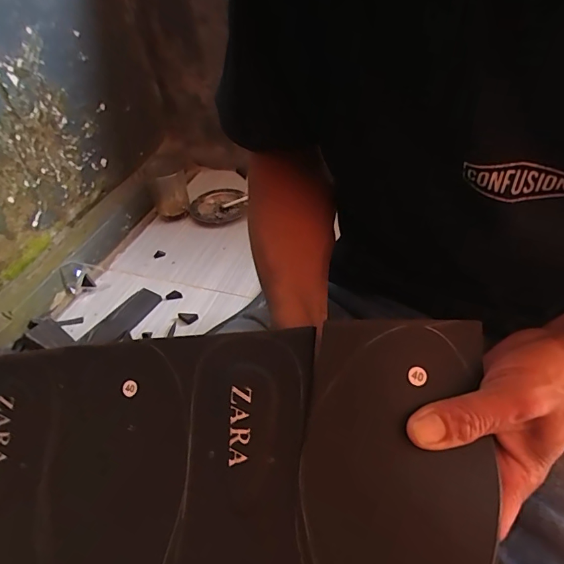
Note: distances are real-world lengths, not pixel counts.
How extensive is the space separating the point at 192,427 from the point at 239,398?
0.036 meters

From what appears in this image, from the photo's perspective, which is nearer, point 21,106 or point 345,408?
point 345,408

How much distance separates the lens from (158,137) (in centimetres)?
86.9

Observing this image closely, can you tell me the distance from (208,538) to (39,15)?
2.290ft

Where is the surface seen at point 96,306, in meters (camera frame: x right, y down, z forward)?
(-0.284, 0.038, 0.631)

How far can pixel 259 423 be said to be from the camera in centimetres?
24.2

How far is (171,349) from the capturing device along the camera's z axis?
266 millimetres

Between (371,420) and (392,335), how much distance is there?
0.048 meters

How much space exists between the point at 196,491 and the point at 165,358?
0.082 m

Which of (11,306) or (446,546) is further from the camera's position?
(11,306)

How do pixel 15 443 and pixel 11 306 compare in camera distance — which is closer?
pixel 15 443

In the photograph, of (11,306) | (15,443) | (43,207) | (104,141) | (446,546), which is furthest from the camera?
(104,141)

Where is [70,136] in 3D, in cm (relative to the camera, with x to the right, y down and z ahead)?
(-34.4, -23.7, 66.9)

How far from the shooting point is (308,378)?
24.3cm

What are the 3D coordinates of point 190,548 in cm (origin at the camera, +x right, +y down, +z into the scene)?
(-5.2, 15.3, 23.6)

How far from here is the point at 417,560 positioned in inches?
7.83

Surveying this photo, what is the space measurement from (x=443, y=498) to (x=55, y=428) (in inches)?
9.59

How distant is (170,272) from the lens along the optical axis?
2.236 feet

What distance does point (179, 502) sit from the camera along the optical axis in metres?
0.244

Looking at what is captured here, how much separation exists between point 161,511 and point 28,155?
0.567 m

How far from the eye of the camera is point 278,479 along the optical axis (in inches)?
9.17

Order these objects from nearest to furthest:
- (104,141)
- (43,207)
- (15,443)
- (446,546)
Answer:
(446,546) → (15,443) → (43,207) → (104,141)

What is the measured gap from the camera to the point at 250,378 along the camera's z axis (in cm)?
24.9
